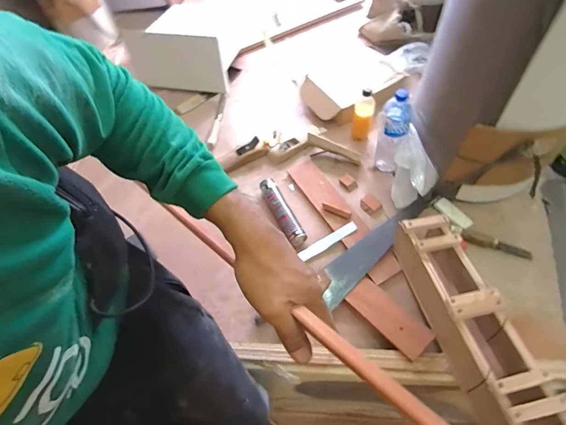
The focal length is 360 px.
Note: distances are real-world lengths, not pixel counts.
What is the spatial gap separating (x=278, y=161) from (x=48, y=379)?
3.091 ft

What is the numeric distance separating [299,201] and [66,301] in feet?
2.701

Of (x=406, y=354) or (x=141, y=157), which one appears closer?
(x=141, y=157)

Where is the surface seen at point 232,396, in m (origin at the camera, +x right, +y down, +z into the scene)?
(-0.085, 0.309, 0.606)

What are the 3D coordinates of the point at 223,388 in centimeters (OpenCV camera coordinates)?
(-9.9, 29.2, 59.9)

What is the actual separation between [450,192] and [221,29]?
3.531ft

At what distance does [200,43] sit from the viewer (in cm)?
117.0

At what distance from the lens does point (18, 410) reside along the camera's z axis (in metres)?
0.222

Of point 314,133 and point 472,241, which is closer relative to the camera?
point 472,241

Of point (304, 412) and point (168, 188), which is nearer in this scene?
point (168, 188)

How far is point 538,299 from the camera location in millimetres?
847

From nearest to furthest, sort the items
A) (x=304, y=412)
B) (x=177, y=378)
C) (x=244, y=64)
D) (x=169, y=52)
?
(x=177, y=378) < (x=304, y=412) < (x=169, y=52) < (x=244, y=64)

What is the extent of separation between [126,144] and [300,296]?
0.227 meters

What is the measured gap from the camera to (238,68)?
4.428 feet

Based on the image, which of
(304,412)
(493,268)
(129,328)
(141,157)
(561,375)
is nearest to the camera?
(141,157)

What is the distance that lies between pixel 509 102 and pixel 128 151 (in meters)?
0.702

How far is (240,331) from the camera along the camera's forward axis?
86.5 centimetres

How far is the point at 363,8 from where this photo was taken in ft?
4.917

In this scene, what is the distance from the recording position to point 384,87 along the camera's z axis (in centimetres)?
117.3

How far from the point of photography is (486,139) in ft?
2.561

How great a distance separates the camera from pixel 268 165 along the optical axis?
3.697 feet

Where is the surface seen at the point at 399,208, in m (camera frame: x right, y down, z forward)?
(0.319, -0.012, 0.982)

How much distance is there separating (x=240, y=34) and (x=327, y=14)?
37.1 centimetres
